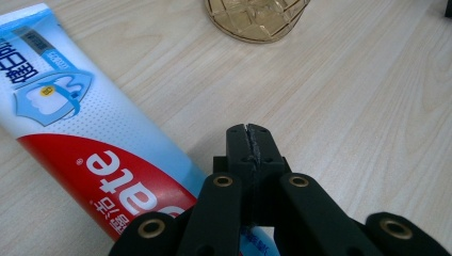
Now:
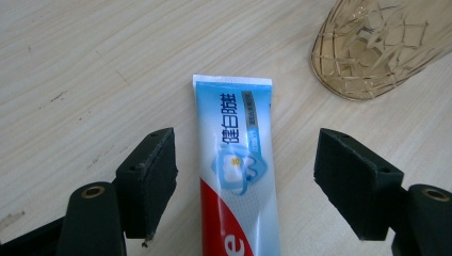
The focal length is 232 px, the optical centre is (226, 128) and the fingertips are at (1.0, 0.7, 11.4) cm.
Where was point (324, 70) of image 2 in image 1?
[213, 8]
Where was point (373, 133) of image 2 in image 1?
[270, 76]
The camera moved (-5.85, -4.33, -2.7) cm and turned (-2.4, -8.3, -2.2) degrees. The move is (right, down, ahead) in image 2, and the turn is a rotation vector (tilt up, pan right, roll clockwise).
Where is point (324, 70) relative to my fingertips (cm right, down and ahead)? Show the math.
In image 1: (213, 8)
Lens distortion: small
With the camera's turn undone = (213, 8) rotated by (2.4, 8.3, 2.2) degrees = (252, -5)
Shift in y = -5 - 70 = -75 px
Pixels from centre = -5 - 128 = -133 px
Depth = (focal length · move down - pixels from centre · move ahead) / shift = (232 · (-4.33) - (-133) · (-2.7)) / (-75) = (-1004.56 - 359.1) / (-75) = -1363.66 / (-75) = 18.2 cm
Right of the camera = (x - centre x) · depth / focal length = (324 - 226) · 18.2 / 232 = 7.7 cm
Down from the camera = (y - centre y) · depth / focal length = (70 - 128) · 18.2 / 232 = -4.5 cm
From the fingertips = (right, down, depth) - fingertips = (7.7, -4.5, 18.2) - (1.0, 0.7, 11.4) = (6.7, -5.2, 6.8) cm
Would the fingertips close on that exact spot? no
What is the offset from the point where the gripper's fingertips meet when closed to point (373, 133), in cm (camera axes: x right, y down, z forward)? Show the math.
In image 1: (270, 76)
Lens distortion: small
With the camera's turn undone = (270, 76) rotated by (2.4, 8.3, 2.2) degrees = (309, 66)
Shift in y = 66 - 133 = -67 px
Pixels from centre = 66 - 128 = -62 px
Depth = (focal length · move down - pixels from centre · move ahead) / shift = (232 · (-4.33) - (-62) · (-2.7)) / (-67) = (-1004.56 - 167.4) / (-67) = -1171.96 / (-67) = 17.5 cm
Right of the camera = (x - centre x) · depth / focal length = (373 - 226) · 17.5 / 232 = 11.1 cm
Down from the camera = (y - centre y) · depth / focal length = (133 - 128) · 17.5 / 232 = 0.4 cm
From the fingertips = (right, down, depth) - fingertips = (11.1, 0.4, 17.5) - (1.0, 0.7, 11.4) = (10.1, -0.3, 6.1) cm
Would the fingertips close on that exact spot? no
